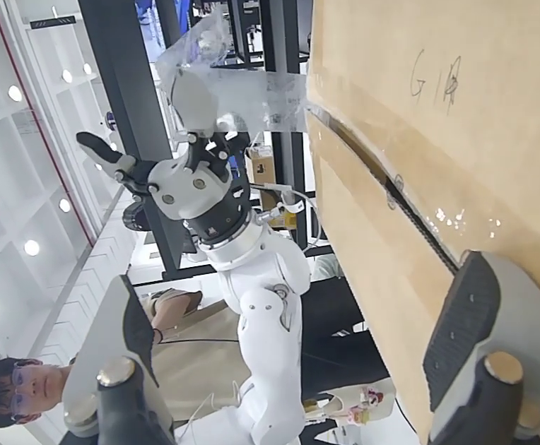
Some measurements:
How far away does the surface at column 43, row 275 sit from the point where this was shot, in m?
About 4.772 m from the camera.
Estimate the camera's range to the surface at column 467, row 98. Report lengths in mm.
Around 99 mm.
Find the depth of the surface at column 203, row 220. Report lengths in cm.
Maybe 36.2 cm.
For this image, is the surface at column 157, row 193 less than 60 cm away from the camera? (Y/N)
Y
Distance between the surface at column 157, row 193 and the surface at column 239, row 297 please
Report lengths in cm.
It's about 15.3 cm.
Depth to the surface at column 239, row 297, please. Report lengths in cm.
The camera is 41.7 cm from the surface at column 239, row 297.
